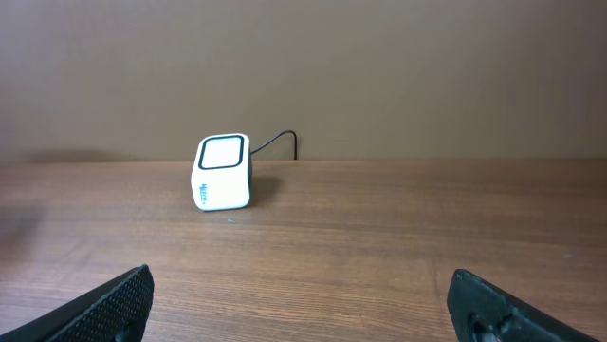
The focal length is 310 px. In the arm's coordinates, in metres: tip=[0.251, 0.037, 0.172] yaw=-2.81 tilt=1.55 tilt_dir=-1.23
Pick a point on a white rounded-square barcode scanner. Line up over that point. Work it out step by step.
White rounded-square barcode scanner: pixel (222, 171)
Going straight down, the gripper lands: below the picture
Gap right in the picture ≈ -0.137 m
Gap up in the picture ≈ 0.362 m
Picture right, in the arm's axes = (cos(yaw), sin(yaw)) = (cos(-2.81), sin(-2.81)) = (-0.946, -0.326)
Picture up, in the arm's axes = (-sin(yaw), cos(yaw)) = (0.326, -0.946)
Move = gap right * picture right + gap up * picture up = -0.137 * (-0.946, -0.326) + 0.362 * (0.326, -0.946) = (0.248, -0.298) m
New position = tip + move = (0.251, 0.037) + (0.248, -0.298) = (0.499, -0.261) m
Distance to move = sqrt(0.248^2 + (-0.298)^2) = 0.388 m
Lined up already (within 0.02 m)? 0.388 >= 0.02, so no
